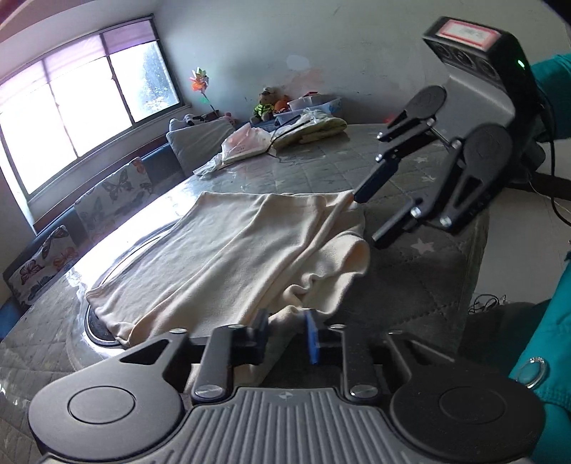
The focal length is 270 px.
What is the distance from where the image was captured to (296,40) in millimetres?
1500

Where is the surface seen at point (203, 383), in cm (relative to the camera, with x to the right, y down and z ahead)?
(-2.2, 3.6, 6.2)

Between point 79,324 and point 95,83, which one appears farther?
point 95,83

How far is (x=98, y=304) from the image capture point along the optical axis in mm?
297

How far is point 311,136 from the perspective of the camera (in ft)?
1.924

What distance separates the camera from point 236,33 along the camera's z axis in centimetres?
168.2

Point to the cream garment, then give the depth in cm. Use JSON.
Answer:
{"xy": [228, 250], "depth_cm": 27.2}

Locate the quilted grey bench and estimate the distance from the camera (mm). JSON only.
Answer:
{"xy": [421, 257], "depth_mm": 205}

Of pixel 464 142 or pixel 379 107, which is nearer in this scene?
pixel 464 142

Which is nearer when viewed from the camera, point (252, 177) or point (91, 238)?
point (252, 177)

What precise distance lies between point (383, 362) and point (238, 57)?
2541mm

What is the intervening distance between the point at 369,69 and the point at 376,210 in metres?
1.647

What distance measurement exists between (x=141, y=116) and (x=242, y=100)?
1.218m

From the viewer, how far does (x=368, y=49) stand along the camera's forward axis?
128.0cm

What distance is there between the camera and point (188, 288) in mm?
236

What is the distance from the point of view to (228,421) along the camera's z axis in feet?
0.155

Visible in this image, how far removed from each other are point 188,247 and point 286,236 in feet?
0.513

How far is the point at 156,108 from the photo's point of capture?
246.0 centimetres

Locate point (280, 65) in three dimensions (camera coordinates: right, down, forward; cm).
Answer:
(-5.2, -146.2, 172.7)
